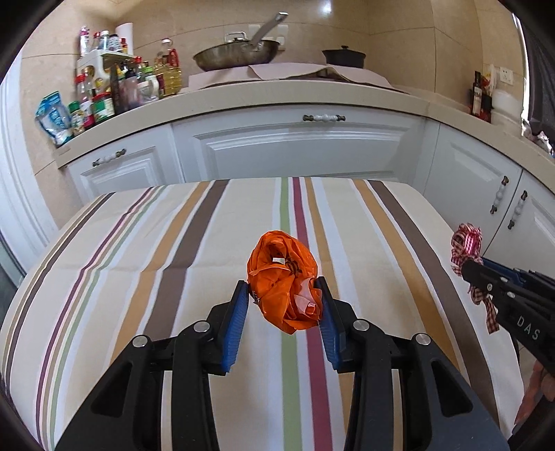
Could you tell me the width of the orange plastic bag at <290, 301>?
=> 3.6 cm
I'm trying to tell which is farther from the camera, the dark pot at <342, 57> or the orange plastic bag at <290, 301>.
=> the dark pot
